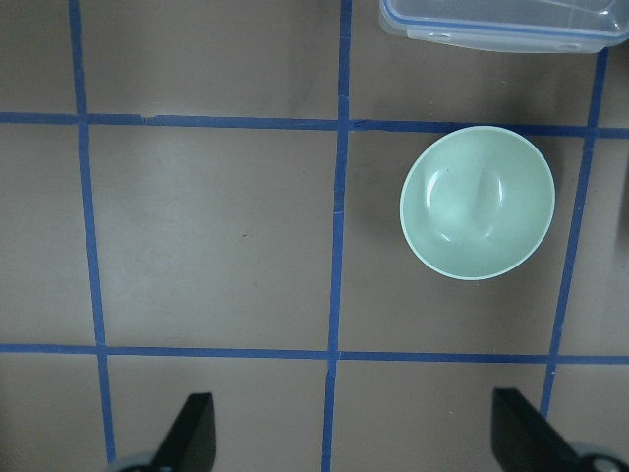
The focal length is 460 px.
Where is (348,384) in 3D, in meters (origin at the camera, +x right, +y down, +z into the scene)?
(0.035, 0.163, 0.499)

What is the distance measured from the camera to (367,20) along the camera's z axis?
16.26 inches

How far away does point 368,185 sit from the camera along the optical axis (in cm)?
44.9

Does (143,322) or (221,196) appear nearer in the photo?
(221,196)

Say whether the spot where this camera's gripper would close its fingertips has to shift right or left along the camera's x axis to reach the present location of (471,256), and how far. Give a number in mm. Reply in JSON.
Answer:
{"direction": "right", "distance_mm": 136}

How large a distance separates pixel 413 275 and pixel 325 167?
143 millimetres

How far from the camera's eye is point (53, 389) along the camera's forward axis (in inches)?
19.60

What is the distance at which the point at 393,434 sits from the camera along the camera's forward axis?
0.514m

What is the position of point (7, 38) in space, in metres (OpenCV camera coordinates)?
(-0.282, -0.180, 0.413)

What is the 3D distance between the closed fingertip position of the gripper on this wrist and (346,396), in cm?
36.3

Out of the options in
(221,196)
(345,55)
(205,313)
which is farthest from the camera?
(205,313)

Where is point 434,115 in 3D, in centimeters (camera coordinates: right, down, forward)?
(11.2, -11.4, 43.4)

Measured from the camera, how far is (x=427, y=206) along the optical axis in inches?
17.65

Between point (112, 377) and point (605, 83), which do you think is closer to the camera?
point (605, 83)

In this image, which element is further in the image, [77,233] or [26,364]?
[26,364]

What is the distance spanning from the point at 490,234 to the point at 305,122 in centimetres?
21.0

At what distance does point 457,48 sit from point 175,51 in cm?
25.9

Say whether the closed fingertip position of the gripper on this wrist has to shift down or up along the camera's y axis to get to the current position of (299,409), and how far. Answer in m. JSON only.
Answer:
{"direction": "down", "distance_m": 0.134}

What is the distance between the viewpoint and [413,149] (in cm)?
44.2

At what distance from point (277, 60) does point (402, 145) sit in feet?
0.463

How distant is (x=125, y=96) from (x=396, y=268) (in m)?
0.311

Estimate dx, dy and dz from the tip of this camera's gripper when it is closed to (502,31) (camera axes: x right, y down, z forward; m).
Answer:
(0.129, -0.212, 0.184)

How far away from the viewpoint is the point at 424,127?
0.437 m

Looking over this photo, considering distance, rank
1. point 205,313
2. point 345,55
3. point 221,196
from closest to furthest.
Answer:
point 345,55, point 221,196, point 205,313

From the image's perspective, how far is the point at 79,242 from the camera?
45.8 centimetres

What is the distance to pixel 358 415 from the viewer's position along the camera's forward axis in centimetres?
50.8

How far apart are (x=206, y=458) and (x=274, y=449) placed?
42.1cm
